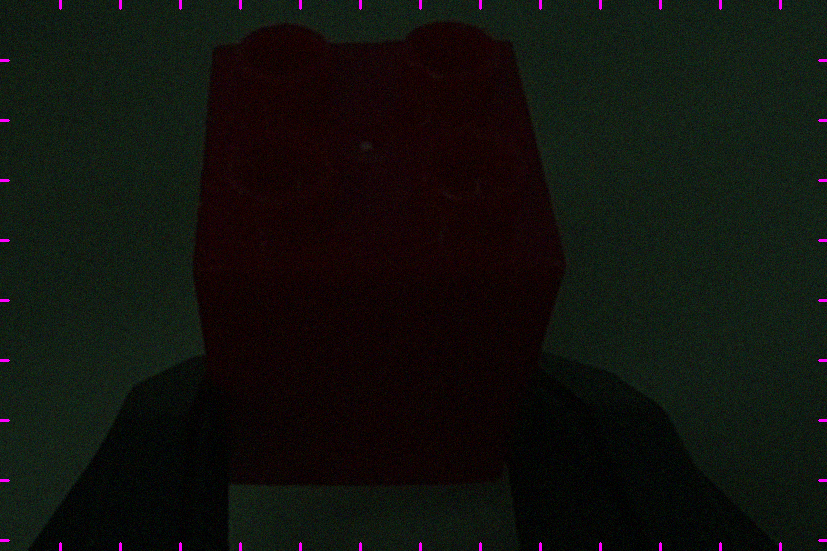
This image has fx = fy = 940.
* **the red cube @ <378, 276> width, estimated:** 3.1cm
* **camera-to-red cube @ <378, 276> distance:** 7.7cm
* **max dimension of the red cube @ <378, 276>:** 4.4cm
